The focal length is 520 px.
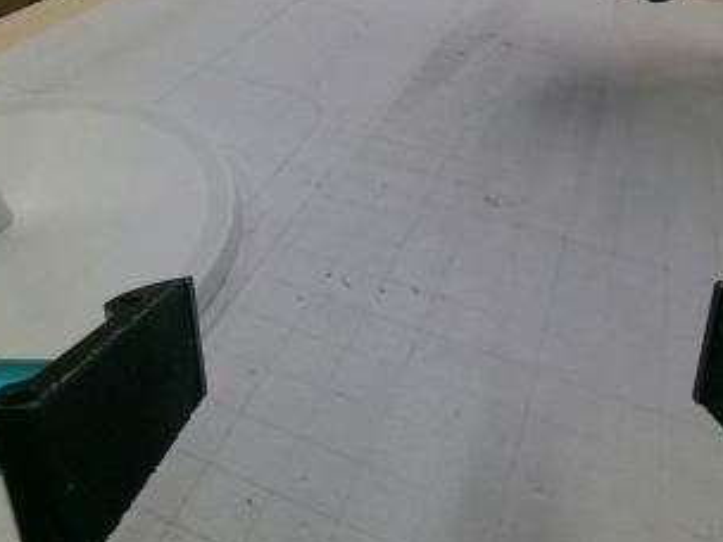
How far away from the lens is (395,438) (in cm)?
17.9

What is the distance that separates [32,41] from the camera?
377 mm

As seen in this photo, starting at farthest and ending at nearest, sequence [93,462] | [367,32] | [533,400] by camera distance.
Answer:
[367,32], [533,400], [93,462]

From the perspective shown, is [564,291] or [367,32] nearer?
[564,291]

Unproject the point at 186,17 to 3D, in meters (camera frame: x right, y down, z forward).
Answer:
(-0.136, -0.198, 0.412)

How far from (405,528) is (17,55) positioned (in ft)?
1.277

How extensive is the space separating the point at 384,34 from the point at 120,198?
0.823 feet

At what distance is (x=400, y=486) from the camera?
0.551ft

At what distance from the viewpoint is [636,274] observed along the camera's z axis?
0.233 m

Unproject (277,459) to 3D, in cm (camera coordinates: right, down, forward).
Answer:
(-2.8, 6.3, 17.4)

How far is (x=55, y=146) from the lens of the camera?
275 millimetres

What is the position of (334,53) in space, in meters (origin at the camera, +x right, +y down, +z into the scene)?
(-0.019, -0.158, 0.376)

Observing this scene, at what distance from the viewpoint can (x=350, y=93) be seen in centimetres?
33.9

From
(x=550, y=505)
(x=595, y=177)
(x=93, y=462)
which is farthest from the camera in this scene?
(x=595, y=177)

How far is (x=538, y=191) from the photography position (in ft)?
0.897

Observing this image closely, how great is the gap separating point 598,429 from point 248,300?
0.146m

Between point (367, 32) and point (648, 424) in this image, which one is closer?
point (648, 424)

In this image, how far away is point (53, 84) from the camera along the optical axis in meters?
0.338

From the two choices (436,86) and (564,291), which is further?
(436,86)

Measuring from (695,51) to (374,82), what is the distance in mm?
270

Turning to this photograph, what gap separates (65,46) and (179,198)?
8.33 inches

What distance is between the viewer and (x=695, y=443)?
17.7cm
